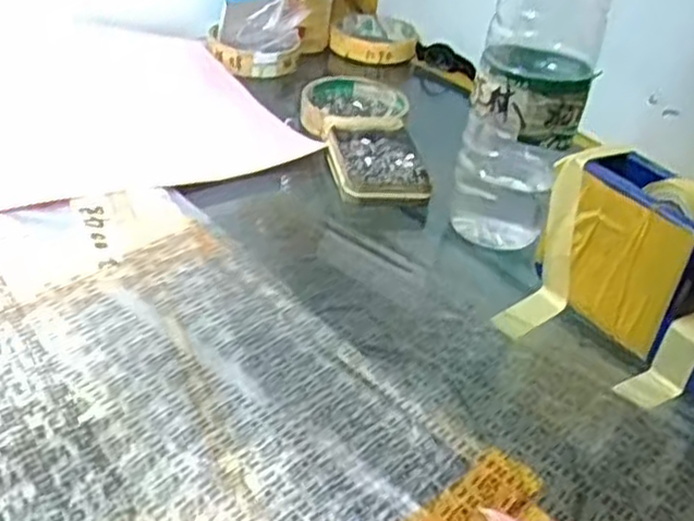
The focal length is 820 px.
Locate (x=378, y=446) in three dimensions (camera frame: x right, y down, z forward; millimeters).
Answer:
(14, 81, 357)

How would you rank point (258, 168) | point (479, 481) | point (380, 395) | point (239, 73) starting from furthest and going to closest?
point (239, 73) > point (258, 168) > point (380, 395) > point (479, 481)

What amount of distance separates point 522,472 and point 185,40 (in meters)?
0.521

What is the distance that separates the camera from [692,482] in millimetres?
366

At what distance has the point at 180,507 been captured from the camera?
1.035 feet

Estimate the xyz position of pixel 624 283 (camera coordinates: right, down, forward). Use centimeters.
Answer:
(14.8, 1.2, 44.2)

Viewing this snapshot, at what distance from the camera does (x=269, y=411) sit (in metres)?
0.364

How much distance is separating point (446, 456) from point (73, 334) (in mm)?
187

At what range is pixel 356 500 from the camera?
0.332 m

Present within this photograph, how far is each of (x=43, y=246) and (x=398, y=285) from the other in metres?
0.202

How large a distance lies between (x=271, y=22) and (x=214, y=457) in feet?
1.720

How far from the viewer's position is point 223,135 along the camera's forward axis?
1.989 ft

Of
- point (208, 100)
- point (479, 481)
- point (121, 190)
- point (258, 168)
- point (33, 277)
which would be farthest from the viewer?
point (208, 100)

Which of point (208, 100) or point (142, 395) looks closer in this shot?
point (142, 395)

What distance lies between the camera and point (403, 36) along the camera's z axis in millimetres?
855

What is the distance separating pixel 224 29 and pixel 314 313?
397 mm

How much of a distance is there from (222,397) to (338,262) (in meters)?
0.139

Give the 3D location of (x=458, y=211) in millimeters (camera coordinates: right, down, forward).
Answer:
(73, -32, 545)

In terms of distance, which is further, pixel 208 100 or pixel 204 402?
pixel 208 100

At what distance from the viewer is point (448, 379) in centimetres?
40.3

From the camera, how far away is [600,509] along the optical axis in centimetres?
35.1

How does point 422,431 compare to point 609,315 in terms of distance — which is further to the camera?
point 609,315

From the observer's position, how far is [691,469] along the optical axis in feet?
1.225
